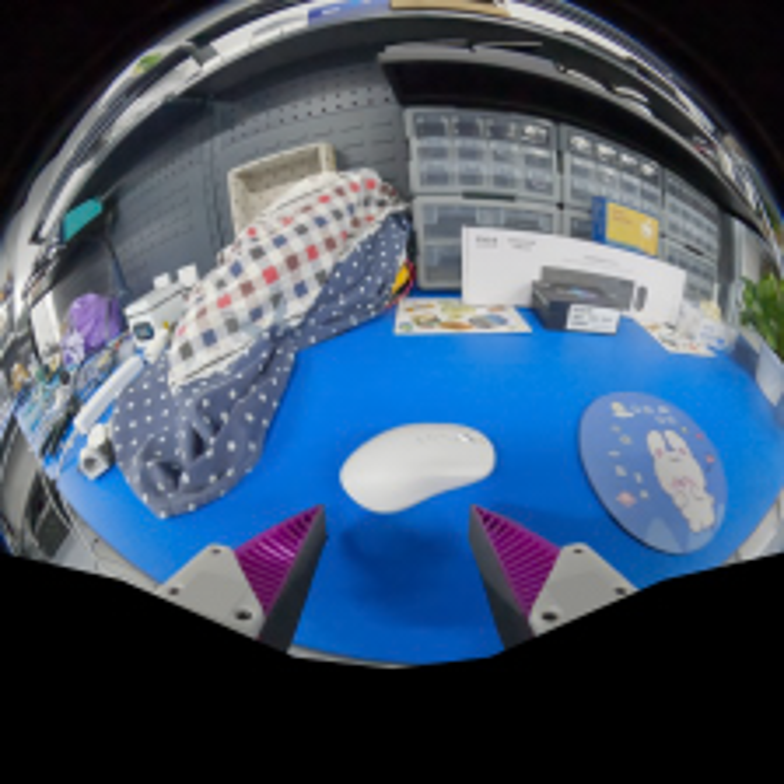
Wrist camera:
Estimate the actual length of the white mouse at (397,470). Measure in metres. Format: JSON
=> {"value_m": 0.114}
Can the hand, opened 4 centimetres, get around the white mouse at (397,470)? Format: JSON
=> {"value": false}
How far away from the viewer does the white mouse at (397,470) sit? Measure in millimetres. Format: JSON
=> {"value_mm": 211}
